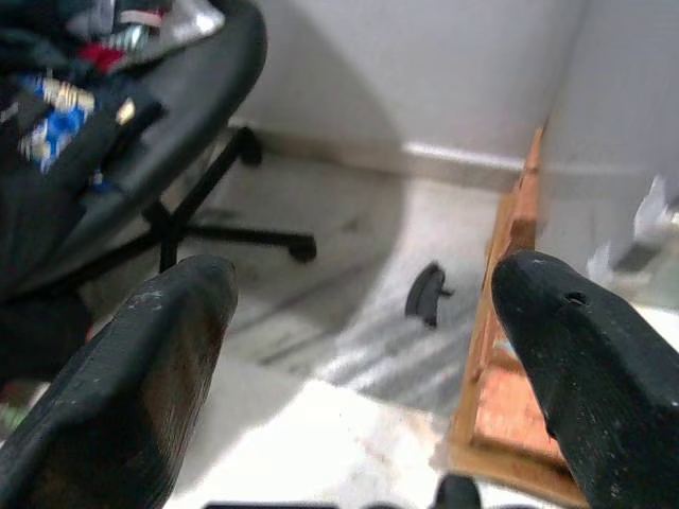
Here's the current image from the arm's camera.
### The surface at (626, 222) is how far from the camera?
around 12 inches

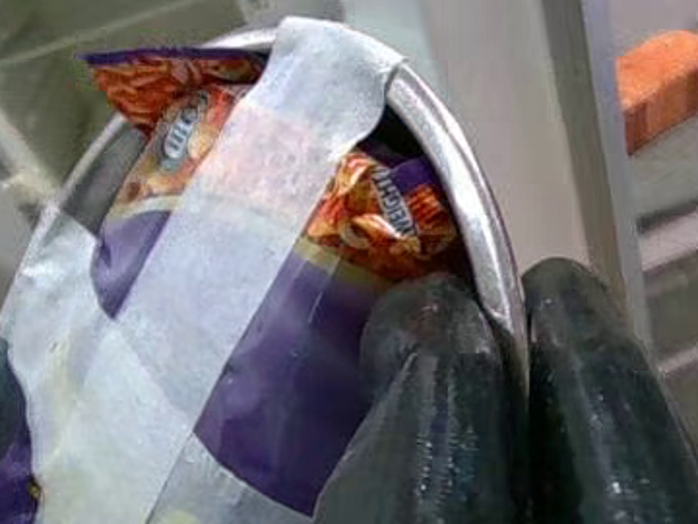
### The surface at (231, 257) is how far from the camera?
around 5 inches

